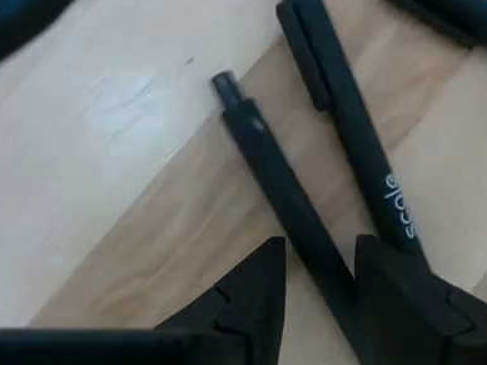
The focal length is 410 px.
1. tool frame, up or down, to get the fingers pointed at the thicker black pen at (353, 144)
up
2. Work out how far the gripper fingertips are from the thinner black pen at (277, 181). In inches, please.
approx. 0.9 in
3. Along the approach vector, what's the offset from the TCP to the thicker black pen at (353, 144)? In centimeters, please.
approx. 0.8 cm
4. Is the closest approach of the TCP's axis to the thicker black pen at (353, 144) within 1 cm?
no
